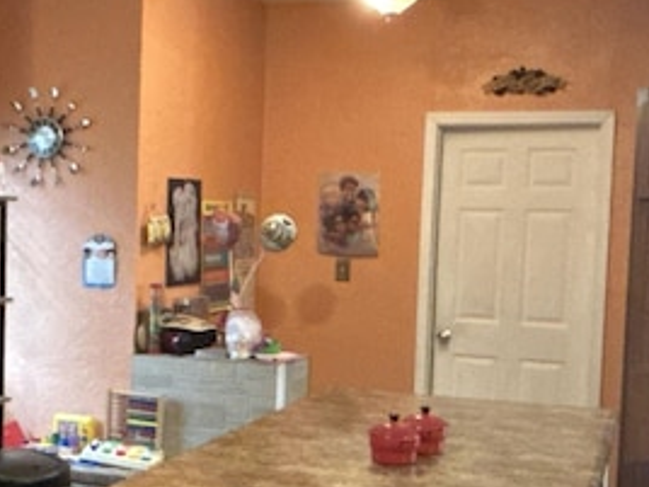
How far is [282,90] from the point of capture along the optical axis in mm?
6106

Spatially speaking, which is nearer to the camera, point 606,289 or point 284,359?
point 284,359

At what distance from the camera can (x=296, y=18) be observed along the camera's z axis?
6.08 metres

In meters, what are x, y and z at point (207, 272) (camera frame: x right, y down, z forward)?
(-0.56, 0.14, 5.38)

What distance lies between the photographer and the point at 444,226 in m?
5.94

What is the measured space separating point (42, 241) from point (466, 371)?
2.32m

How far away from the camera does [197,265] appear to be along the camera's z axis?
17.2ft

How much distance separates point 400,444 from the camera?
223 cm

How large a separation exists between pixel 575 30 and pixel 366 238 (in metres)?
1.42

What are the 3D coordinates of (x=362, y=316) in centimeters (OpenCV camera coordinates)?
(19, 38, 600)

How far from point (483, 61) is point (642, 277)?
1.45 m

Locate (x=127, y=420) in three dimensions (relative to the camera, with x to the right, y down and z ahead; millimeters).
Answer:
(-816, 730, 4646)

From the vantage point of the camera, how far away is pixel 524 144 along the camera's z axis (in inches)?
230

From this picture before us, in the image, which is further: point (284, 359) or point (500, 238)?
point (500, 238)

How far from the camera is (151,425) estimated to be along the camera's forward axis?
15.1 ft

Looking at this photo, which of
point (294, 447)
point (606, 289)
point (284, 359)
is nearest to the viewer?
point (294, 447)

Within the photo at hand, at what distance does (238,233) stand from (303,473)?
337cm

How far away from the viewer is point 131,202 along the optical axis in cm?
464

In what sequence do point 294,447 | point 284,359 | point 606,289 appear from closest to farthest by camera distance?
1. point 294,447
2. point 284,359
3. point 606,289

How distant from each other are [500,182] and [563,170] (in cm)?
31

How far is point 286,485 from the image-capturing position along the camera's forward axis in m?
2.03

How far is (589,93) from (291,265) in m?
1.71

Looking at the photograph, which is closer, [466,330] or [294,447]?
[294,447]
